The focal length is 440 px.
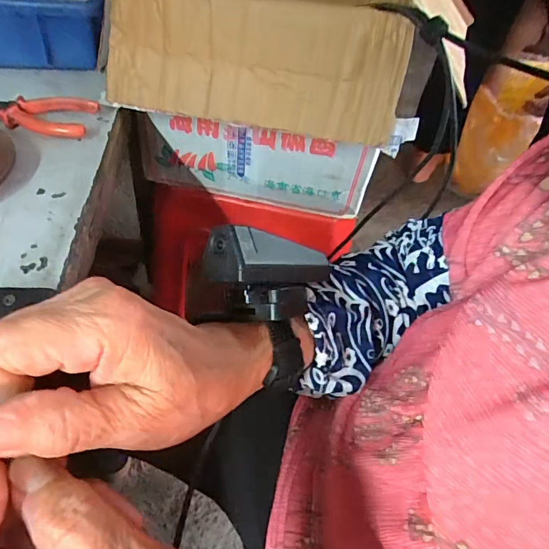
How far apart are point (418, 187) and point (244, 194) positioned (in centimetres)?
100.3

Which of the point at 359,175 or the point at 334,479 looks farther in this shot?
the point at 359,175

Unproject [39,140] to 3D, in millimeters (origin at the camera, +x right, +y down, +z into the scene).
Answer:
(-216, -123, 379)

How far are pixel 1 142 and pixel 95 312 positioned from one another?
0.989ft

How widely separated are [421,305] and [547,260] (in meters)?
0.110

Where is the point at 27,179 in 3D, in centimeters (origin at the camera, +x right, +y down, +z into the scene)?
(-20.8, -8.0, 34.7)

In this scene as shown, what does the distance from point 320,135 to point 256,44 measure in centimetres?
9.9

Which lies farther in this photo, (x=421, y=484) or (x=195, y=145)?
(x=195, y=145)

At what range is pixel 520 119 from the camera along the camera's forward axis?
1322mm

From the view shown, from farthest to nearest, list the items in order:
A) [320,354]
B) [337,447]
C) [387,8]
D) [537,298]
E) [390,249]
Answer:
[387,8] > [390,249] > [337,447] > [320,354] > [537,298]

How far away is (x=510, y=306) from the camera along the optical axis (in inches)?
7.85

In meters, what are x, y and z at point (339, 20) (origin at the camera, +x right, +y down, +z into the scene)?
(0.054, -0.218, 0.382)

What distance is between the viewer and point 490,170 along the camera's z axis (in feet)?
4.608

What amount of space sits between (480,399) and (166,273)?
1.589 feet

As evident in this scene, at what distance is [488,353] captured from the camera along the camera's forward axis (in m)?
0.204

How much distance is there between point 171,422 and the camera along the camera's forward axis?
168mm

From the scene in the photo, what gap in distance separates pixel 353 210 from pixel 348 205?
0.012m

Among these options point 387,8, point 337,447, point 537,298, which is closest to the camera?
point 537,298

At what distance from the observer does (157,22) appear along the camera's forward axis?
0.387 metres

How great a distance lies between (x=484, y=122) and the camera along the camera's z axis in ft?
4.395

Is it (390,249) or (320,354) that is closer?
(320,354)

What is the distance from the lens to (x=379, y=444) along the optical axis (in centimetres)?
24.4

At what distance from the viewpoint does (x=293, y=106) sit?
407mm
